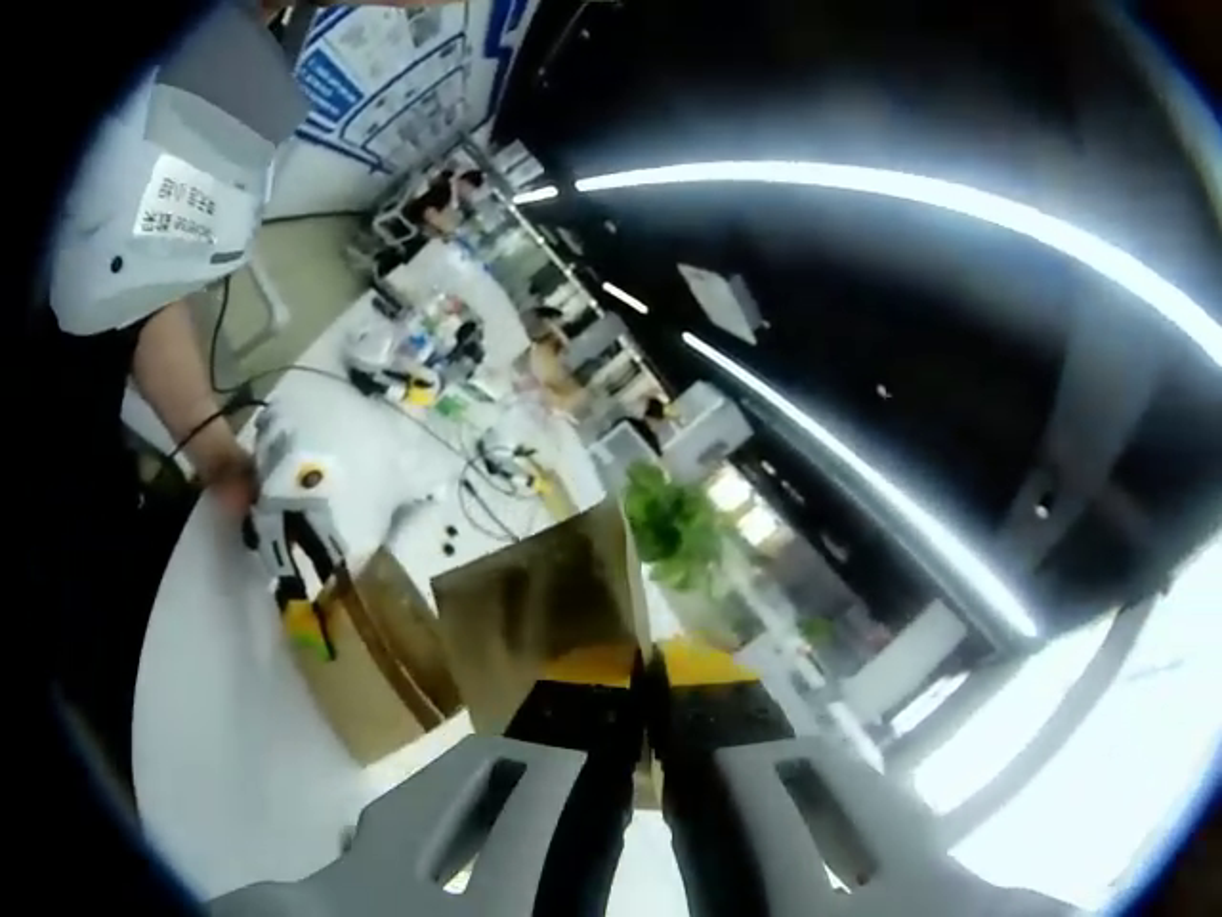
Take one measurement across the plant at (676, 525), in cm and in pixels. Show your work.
Actual size ≈ 31.6 cm
Edges: (658, 467), (696, 587)
Size in pixels = √((696 − 658)² + (587 − 467)²) = 126 px
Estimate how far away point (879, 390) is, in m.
3.08
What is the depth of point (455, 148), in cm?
401.9
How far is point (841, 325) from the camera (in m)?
2.97
